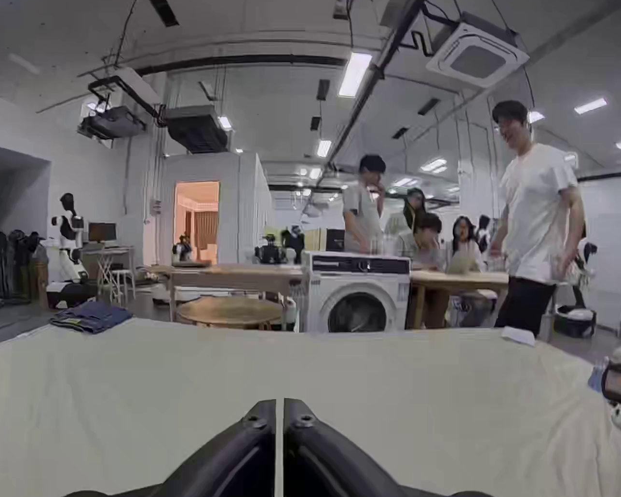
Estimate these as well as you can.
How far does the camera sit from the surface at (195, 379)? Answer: 0.53 metres
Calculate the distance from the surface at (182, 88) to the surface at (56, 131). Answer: 3.60 metres
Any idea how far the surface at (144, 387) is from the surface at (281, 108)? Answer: 8.58 metres
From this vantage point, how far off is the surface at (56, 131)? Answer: 3.12 metres
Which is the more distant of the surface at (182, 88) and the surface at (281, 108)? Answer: the surface at (281, 108)
